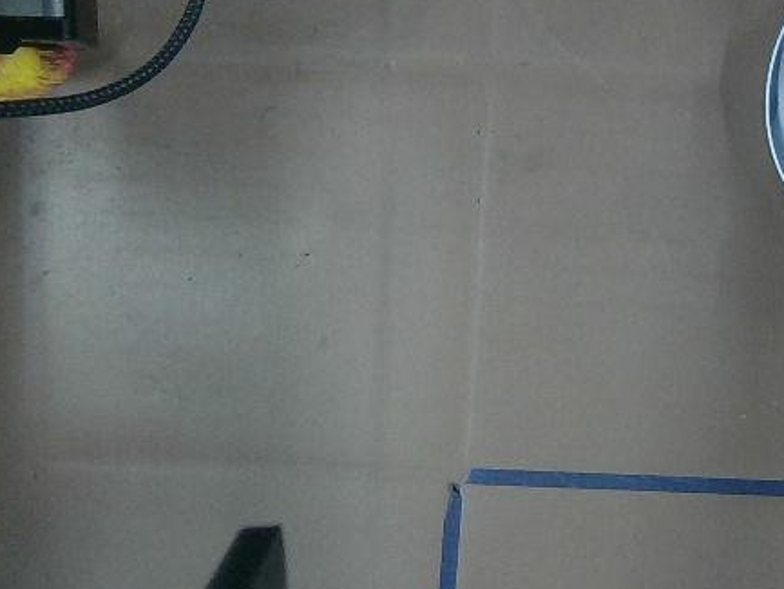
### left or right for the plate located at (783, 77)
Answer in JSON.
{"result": "right"}

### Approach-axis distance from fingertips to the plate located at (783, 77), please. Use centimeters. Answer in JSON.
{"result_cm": 30.8}

